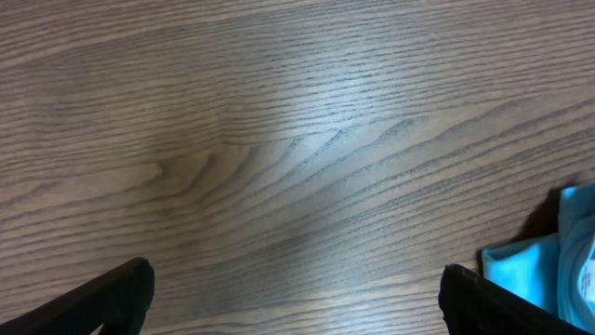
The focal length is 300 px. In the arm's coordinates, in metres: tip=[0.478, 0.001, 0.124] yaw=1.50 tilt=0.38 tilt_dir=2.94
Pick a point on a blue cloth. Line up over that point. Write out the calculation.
Blue cloth: pixel (535, 266)
Going straight down, the gripper lands at: (287, 199)
Gap right in the picture ~ 0.189 m
Gap up in the picture ~ -0.050 m
Picture right, in the arm's axes = (cos(yaw), sin(yaw)) = (cos(1.50), sin(1.50)) = (0.071, 0.997)
Picture up, in the arm's axes = (-sin(yaw), cos(yaw)) = (-0.997, 0.071)
Move = gap right * picture right + gap up * picture up = 0.189 * (0.071, 0.997) + (-0.050) * (-0.997, 0.071) = (0.063, 0.185) m
Target = tip + move = (0.478, 0.001) + (0.063, 0.185) = (0.541, 0.186) m
Distance to move = sqrt(0.063**2 + 0.185**2) = 0.195 m
Lined up to begin with (within 0.02 m)? 0.195 >= 0.02, so no
